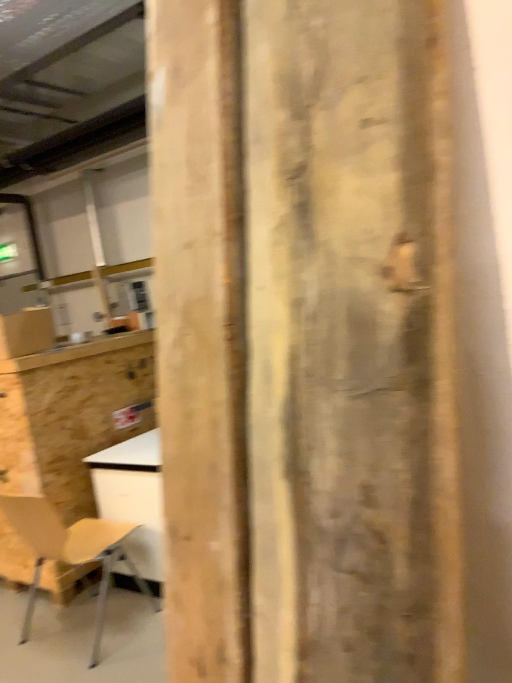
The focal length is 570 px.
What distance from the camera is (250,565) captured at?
76 cm

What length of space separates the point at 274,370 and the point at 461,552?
0.42m

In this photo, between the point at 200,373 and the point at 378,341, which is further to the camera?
the point at 200,373

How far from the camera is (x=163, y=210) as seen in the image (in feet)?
3.07

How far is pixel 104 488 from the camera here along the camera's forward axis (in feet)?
10.3

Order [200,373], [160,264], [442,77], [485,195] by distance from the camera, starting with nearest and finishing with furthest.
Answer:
[485,195] < [442,77] < [200,373] < [160,264]

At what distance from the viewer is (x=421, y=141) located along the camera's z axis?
654mm

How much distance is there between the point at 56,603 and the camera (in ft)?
9.97

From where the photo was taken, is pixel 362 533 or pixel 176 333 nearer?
pixel 362 533

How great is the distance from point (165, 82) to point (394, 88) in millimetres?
450

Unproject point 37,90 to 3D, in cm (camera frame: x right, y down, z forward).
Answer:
(-158, -177, 414)

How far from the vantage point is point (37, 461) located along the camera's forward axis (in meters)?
3.15

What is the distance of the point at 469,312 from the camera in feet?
2.19

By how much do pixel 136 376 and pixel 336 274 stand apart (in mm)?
3387

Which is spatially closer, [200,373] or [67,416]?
[200,373]

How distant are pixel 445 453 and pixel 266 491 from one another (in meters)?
0.23

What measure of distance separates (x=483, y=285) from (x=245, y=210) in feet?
1.04

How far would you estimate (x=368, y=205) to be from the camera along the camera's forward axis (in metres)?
0.63

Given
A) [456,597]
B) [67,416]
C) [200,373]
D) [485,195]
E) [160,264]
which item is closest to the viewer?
[485,195]

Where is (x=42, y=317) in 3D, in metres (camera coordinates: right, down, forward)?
(-1.25, -0.10, 3.37)

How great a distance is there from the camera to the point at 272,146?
28.1 inches

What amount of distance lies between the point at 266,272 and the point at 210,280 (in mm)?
148

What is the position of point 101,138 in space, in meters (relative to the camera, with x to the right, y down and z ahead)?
(-1.08, -1.37, 4.02)
